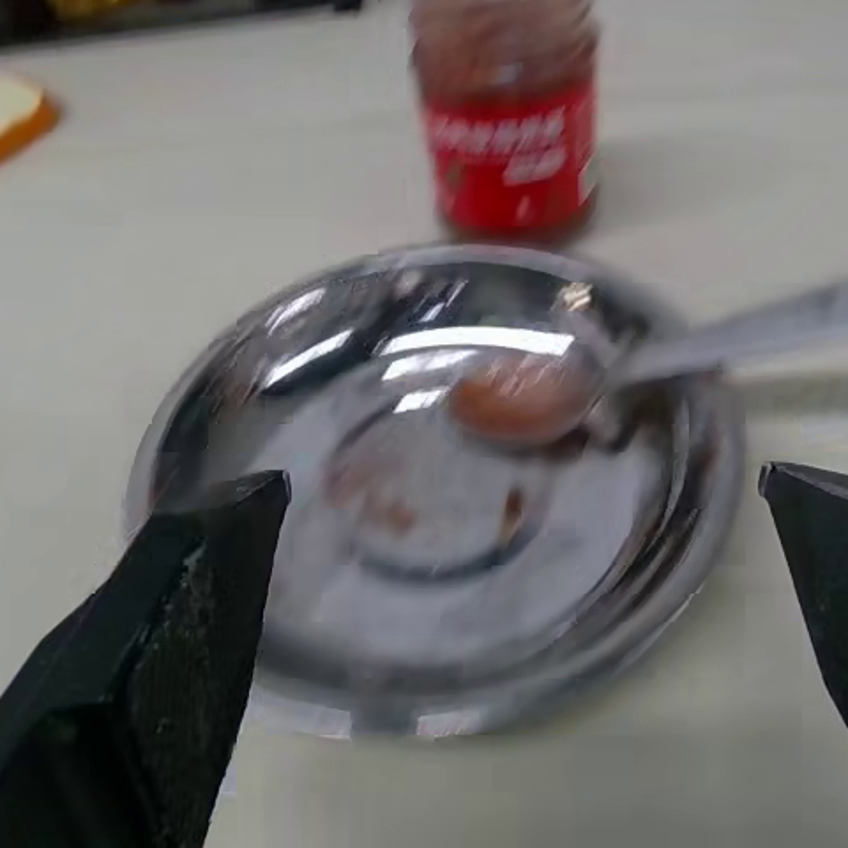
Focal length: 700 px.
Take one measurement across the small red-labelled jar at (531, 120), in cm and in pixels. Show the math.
True size ≈ 5.6 cm
Edges: (423, 120), (594, 120)
Size in the image = 594 − 423 = 171 px
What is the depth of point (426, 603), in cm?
16.2
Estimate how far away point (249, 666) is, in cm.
8.6
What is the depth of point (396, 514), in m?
0.18
